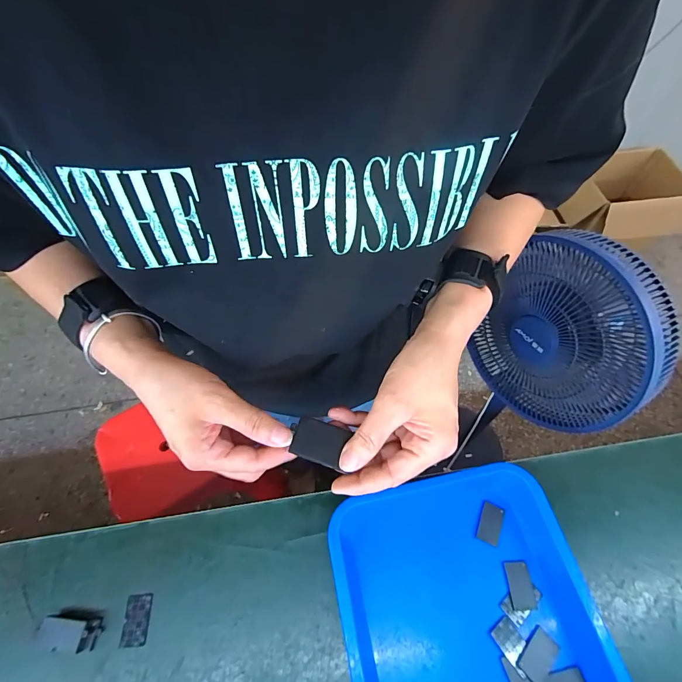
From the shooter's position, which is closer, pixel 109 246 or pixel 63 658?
pixel 109 246

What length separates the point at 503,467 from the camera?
1.529 ft

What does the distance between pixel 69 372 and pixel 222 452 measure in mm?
1457

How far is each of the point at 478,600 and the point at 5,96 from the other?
587 mm

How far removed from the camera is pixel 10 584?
430 millimetres

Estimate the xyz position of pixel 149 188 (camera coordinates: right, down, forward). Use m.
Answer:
(-0.101, -0.081, 0.188)

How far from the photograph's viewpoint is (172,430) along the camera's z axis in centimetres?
25.0

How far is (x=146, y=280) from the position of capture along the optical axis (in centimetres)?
23.2

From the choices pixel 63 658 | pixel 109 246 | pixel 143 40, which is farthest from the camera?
pixel 63 658

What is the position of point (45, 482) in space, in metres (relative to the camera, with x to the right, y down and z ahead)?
(-0.965, 0.463, 1.162)

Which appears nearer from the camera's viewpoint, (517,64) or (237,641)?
(517,64)

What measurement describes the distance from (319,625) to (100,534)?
11.88 inches

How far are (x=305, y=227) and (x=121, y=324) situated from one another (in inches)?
6.46

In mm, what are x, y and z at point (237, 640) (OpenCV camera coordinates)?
(-119, 343, 408)

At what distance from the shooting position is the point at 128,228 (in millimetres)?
202

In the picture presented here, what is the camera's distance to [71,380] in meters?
1.342

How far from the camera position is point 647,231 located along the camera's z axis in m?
1.305

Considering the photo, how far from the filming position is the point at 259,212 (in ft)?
0.710

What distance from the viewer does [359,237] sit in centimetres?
23.3

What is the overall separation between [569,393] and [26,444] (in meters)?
1.600

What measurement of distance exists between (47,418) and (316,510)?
1279 millimetres

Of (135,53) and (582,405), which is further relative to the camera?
(582,405)

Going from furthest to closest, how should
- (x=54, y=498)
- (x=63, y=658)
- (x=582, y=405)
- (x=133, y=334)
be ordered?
1. (x=54, y=498)
2. (x=582, y=405)
3. (x=63, y=658)
4. (x=133, y=334)
